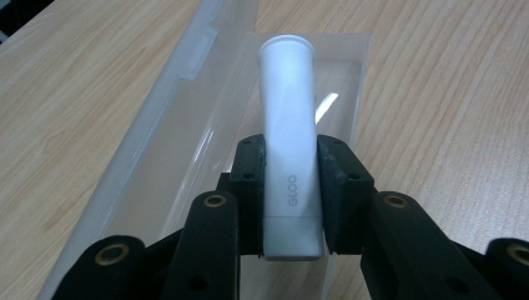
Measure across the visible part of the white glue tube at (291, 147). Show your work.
Actual size ≈ 1.8 cm
Edges: (266, 148), (316, 147)
Size in the image = √((316 - 266)² + (148 - 147)²) = 50 px
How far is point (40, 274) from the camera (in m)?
0.154
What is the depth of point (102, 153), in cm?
18.6
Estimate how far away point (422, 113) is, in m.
0.144
